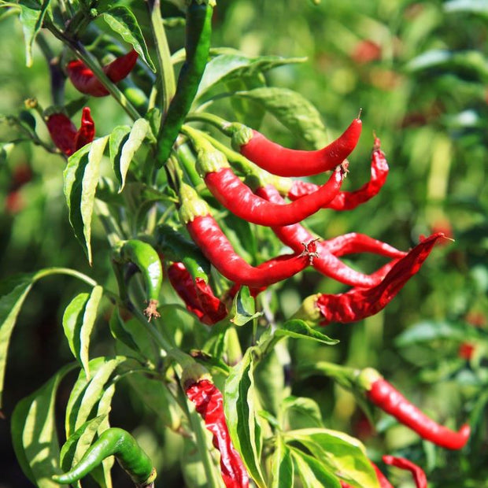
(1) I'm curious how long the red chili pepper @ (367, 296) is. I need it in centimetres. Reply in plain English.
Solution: The longest measurement of the red chili pepper @ (367, 296) is around 8.2 cm.
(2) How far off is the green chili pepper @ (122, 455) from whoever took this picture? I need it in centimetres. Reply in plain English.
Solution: Along the camera's viewing axis, the green chili pepper @ (122, 455) is 57.3 cm out.
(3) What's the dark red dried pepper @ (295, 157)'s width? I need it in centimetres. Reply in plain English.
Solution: Width-wise, the dark red dried pepper @ (295, 157) comes in at 1.2 cm.
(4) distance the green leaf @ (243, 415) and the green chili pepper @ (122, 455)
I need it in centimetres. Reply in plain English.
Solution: Measured in 3D, the distance from the green leaf @ (243, 415) to the green chili pepper @ (122, 455) is 6.1 cm.
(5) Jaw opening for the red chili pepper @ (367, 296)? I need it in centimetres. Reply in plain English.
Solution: To grasp the red chili pepper @ (367, 296), the gripper must open about 1.3 cm.
